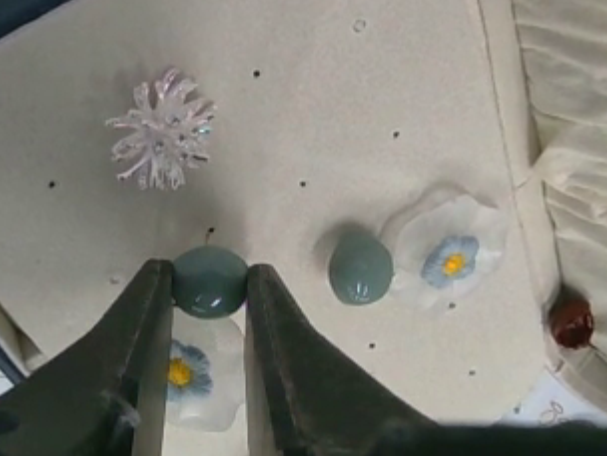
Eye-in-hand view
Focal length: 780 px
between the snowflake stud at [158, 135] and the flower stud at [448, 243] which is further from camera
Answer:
The flower stud.
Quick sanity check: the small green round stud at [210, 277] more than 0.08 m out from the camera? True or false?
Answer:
True.
